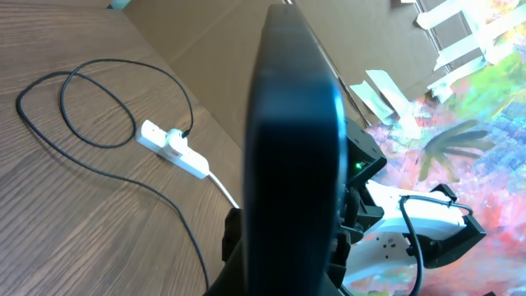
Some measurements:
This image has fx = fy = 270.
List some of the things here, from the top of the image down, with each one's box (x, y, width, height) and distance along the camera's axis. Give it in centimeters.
- cardboard sheet: [296, 0, 151, 101], 84.1 cm
- colorful painting: [350, 25, 176, 271], 98.1 cm
- white plug adapter: [136, 120, 74, 59], 60.0 cm

